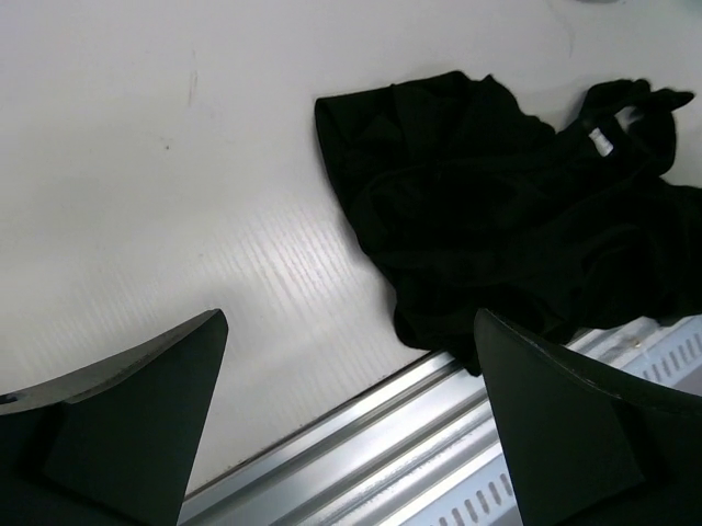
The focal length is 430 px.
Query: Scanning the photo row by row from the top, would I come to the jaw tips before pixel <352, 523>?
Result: yes
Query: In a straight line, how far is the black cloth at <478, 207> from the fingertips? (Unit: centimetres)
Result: 16.1
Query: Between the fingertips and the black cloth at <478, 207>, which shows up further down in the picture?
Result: the fingertips
